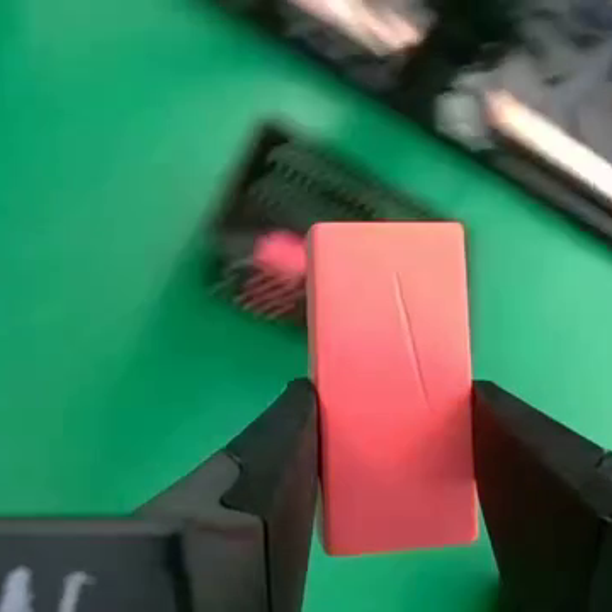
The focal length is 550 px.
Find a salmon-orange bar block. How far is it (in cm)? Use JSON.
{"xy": [390, 337], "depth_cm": 9.6}
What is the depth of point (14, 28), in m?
0.325
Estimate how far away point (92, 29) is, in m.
0.357
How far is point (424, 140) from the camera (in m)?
0.486
